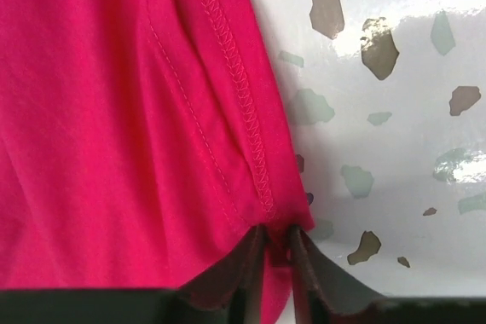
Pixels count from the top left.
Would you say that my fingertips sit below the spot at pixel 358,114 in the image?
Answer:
yes
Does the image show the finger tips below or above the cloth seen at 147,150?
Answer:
below
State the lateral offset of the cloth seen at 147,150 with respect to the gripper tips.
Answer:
6 centimetres to the left
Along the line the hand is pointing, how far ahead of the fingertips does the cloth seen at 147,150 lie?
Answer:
roughly 3 centimetres
